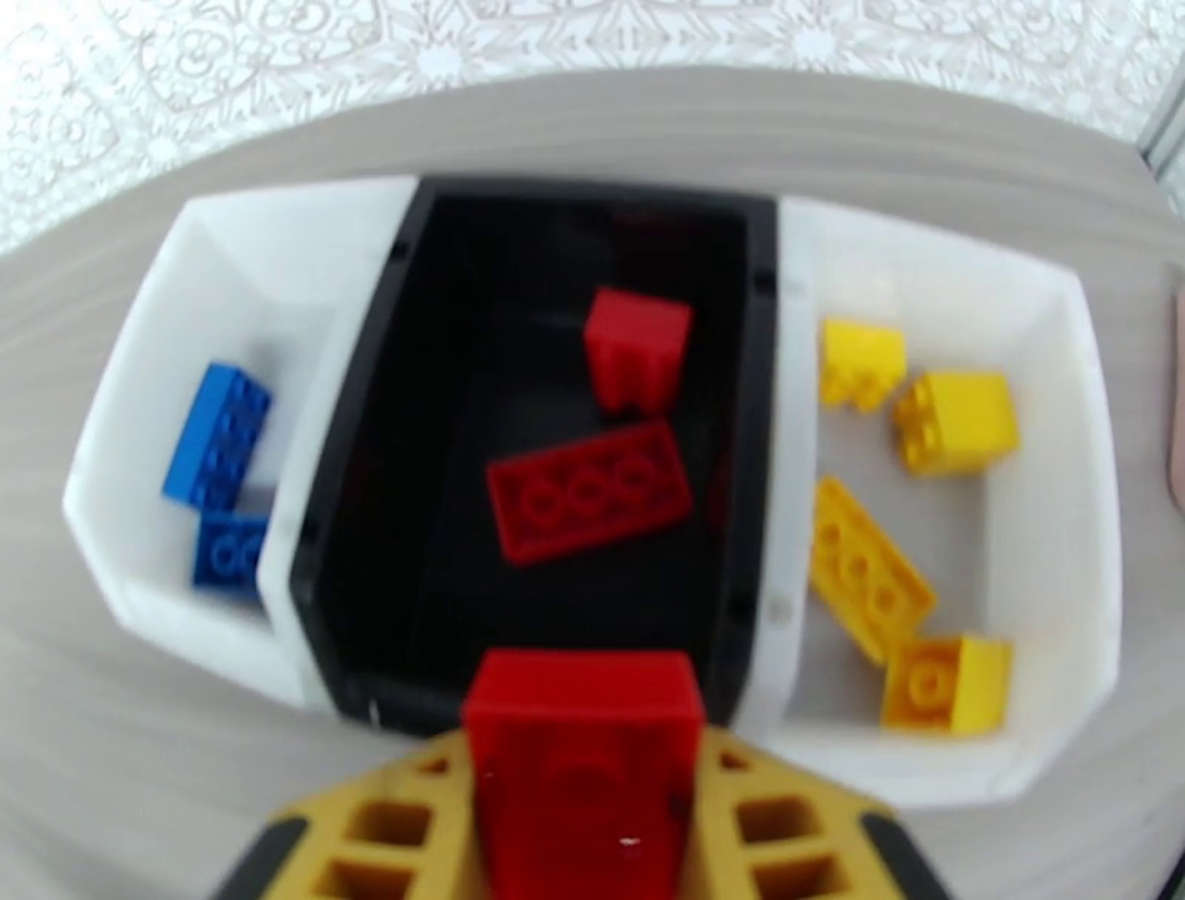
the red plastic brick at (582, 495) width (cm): 4
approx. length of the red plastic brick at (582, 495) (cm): 6
